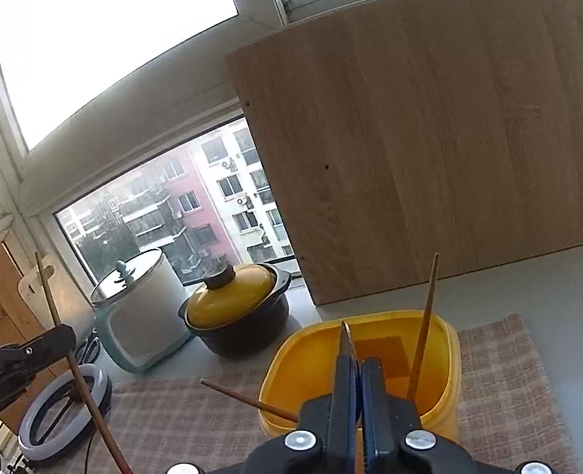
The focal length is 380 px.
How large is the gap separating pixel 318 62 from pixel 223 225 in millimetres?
389

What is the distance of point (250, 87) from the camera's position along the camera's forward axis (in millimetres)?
501

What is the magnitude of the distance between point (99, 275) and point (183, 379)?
481mm

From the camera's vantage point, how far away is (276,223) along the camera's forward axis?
2.368 feet

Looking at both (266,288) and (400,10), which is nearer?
(400,10)

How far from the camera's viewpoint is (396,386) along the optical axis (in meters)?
0.31

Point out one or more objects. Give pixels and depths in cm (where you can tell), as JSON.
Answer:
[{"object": "thin utensil", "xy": [347, 340]}, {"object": "yellow tub", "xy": [445, 392]}, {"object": "checked cloth", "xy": [500, 380], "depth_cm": 32.9}, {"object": "wooden board", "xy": [433, 135], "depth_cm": 46.1}, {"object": "ring light", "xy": [66, 416]}]

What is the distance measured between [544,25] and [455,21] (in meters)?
0.13

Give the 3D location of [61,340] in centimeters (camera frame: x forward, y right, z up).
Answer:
(22.4, -16.6, -6.8)

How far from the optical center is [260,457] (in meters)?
0.07

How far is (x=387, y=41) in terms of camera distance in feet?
1.42

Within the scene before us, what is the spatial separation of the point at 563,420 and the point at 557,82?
1.398 ft

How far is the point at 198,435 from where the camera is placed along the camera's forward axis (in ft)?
1.43

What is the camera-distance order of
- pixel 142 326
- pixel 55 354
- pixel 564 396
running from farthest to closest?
pixel 142 326, pixel 564 396, pixel 55 354

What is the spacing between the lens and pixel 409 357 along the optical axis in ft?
0.99

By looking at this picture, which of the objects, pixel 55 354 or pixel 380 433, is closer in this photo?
pixel 380 433

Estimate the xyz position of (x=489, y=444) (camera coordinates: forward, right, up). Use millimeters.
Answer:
(271, 177, -191)

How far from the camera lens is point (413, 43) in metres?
0.42
